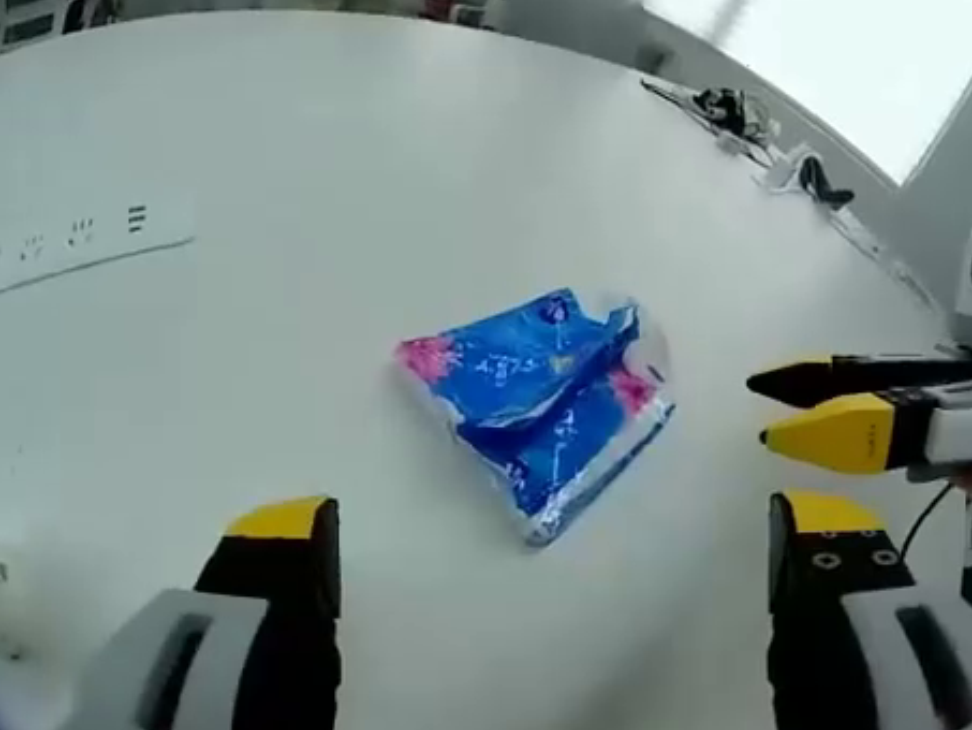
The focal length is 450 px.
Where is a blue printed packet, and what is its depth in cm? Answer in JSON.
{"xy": [552, 391], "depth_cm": 20.2}
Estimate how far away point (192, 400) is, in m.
0.145
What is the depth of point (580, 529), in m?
0.187
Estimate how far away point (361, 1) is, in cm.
243.8
